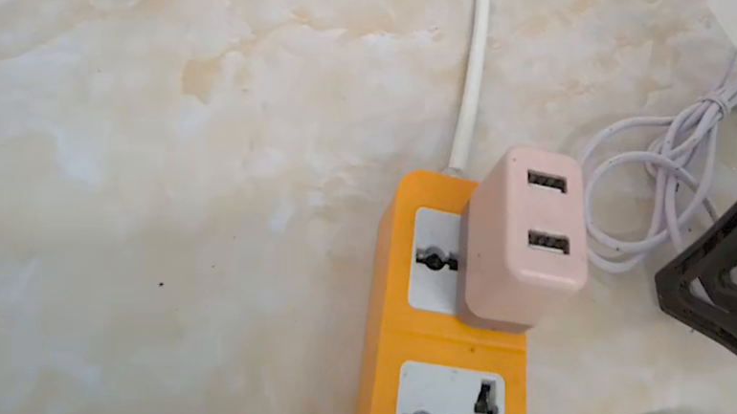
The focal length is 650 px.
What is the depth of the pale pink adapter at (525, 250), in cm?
18.3
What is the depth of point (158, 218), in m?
0.228
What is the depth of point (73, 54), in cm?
24.9
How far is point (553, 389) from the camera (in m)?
0.238
